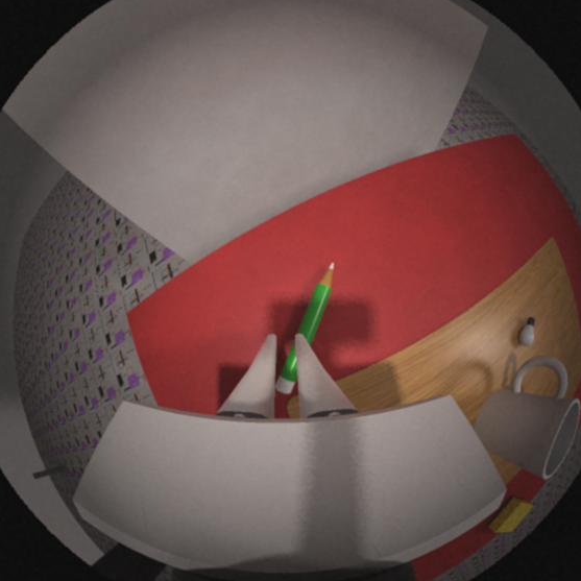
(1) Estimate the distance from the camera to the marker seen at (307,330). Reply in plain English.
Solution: Close to 0.158 m.
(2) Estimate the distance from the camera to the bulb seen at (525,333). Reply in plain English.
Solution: Estimated at 0.127 m.
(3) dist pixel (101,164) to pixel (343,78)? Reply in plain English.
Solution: Somewhere around 0.420 m.
